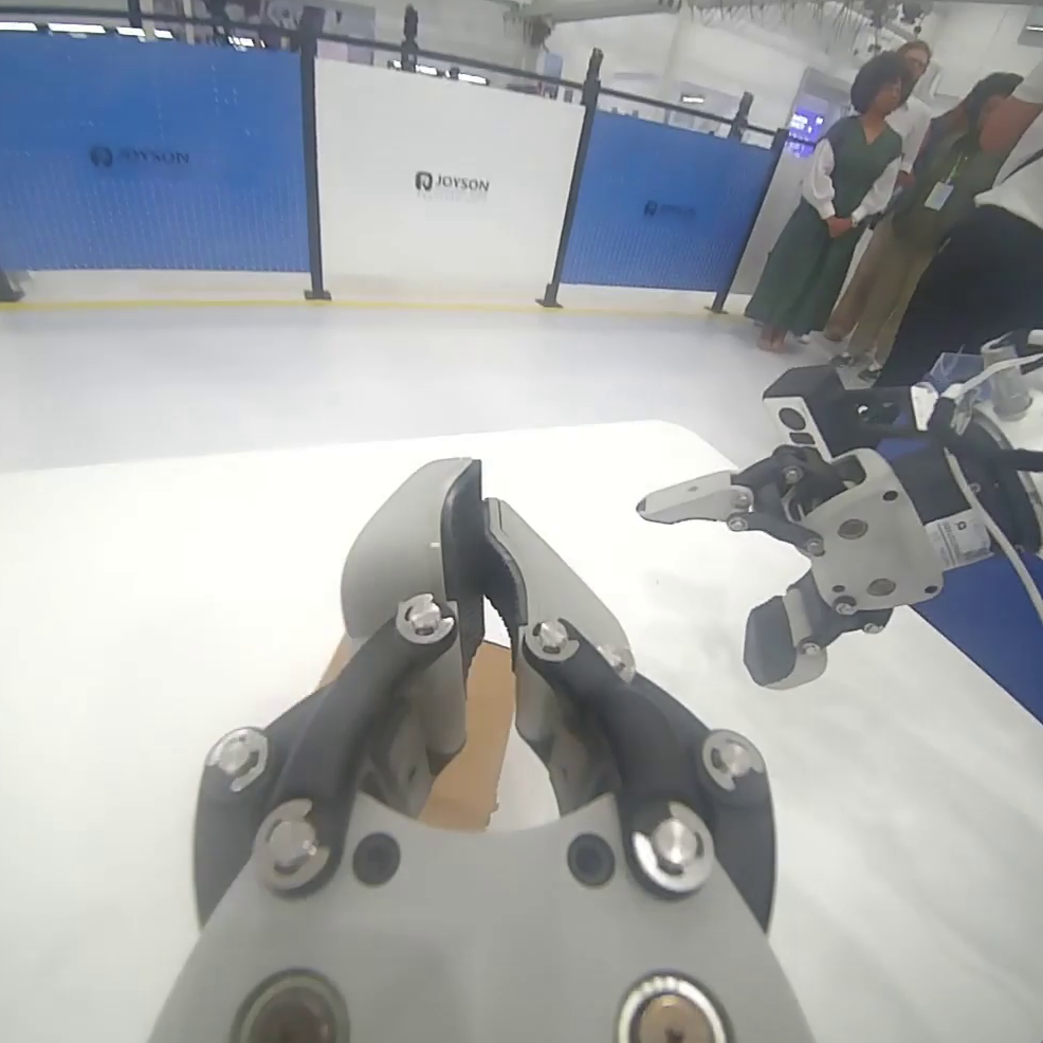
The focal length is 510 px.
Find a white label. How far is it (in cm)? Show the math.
Location: (958, 537)
Edge pixels: (935, 548), (986, 529)
Size in the image = √((986 - 935)² + (548 - 529)²) = 54 px
True size ≈ 2.1 cm
Depth = focal length · true size / size in the image = 510 · 2.1 / 54 = 19.8 cm
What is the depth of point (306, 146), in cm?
236.5
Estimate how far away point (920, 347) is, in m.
1.507
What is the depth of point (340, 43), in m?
2.290
